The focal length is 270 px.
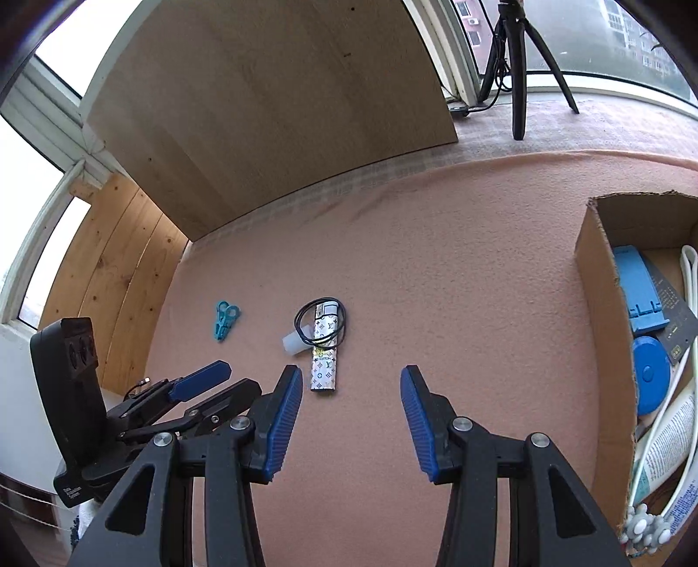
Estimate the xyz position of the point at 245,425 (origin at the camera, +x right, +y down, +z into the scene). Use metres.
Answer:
(-0.033, 0.039, 0.075)

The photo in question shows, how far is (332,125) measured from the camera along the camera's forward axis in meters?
0.287

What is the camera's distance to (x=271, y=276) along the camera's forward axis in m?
0.322

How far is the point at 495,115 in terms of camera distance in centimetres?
26.7

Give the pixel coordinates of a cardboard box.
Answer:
(598, 314)

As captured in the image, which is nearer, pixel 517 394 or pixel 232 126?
pixel 517 394

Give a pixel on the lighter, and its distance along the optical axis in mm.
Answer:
[325, 353], 228 mm

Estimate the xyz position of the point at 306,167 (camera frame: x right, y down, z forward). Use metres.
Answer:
(-0.062, -0.193, 0.346)

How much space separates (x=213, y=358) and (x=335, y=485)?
0.229m

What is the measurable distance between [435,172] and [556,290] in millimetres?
178

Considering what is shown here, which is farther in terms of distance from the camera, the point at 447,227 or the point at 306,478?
the point at 447,227

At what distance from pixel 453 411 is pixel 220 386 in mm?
290

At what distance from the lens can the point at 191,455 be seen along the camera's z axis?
0.207 feet

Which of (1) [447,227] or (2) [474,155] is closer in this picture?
(1) [447,227]

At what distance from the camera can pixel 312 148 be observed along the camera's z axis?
0.319 metres

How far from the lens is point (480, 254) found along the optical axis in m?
0.207

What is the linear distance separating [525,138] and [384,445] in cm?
36.3

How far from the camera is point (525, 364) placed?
15.8 centimetres

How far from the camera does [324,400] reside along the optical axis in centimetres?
22.1
